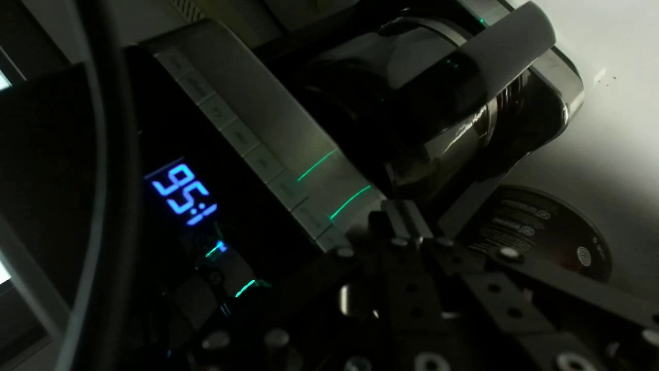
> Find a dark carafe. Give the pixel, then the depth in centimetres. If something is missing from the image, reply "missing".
(360, 67), 25 cm
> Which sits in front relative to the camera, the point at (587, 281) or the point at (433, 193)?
the point at (587, 281)
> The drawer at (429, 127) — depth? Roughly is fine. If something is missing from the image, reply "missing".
missing
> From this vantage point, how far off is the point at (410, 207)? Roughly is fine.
roughly 16 cm
